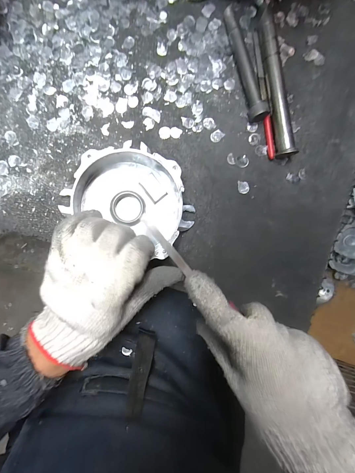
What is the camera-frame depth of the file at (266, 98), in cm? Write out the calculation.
Edge pixels: (257, 33), (272, 160)
Physical size across the view ~ 17.0 cm
Apparent size = sqrt((272 - 257)**2 + (160 - 33)**2) = 128 px
Focal length ~ 230 px
Distance from the camera = focal length * physical size / apparent size = 230 * 17.0 / 128 = 30.5 cm
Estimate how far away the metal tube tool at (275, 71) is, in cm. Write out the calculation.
Edge pixels: (263, 3), (287, 155)
Physical size across the view ~ 20.2 cm
Apparent size = sqrt((287 - 263)**2 + (155 - 3)**2) = 154 px
Distance from the camera = focal length * physical size / apparent size = 230 * 20.2 / 154 = 30.2 cm
